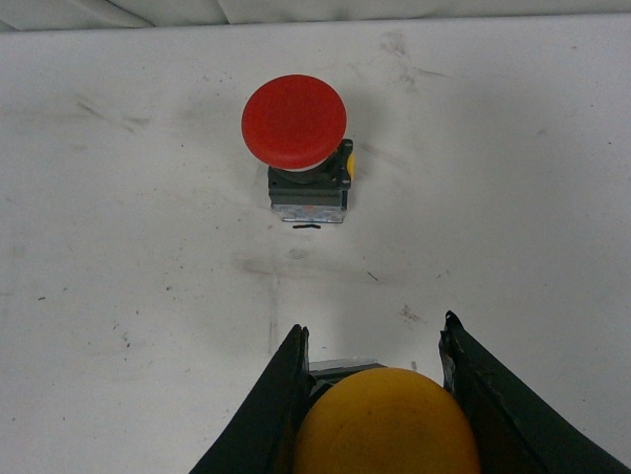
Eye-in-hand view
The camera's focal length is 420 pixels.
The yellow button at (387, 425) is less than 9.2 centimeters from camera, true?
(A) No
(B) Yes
(B) Yes
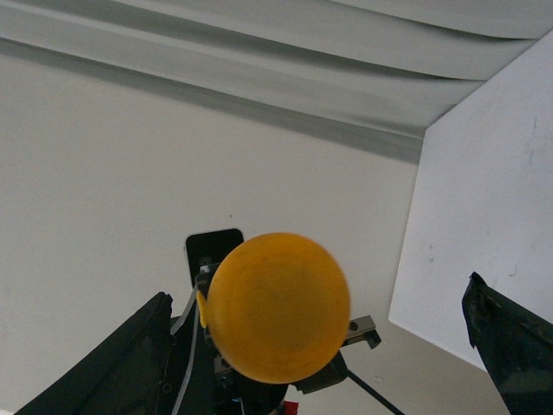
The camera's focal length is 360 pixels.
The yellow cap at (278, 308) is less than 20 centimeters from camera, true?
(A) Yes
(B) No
(A) Yes
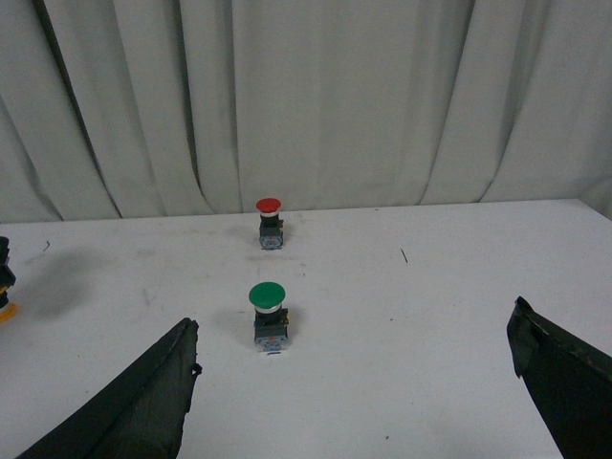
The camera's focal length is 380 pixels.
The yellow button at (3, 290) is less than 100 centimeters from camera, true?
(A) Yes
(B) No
(A) Yes
